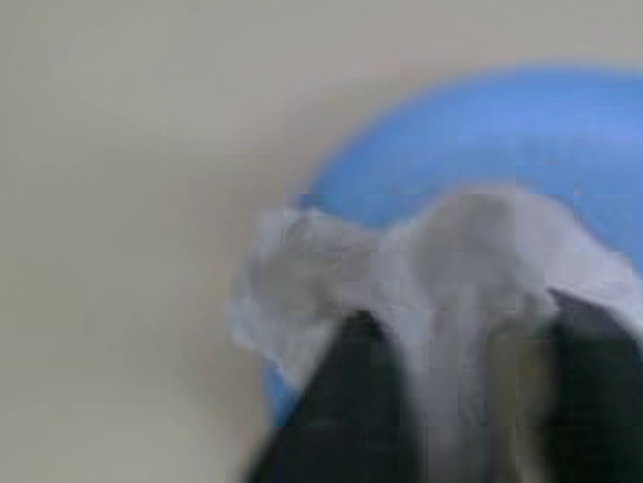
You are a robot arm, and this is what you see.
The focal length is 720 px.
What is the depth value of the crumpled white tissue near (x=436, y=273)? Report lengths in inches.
3.8
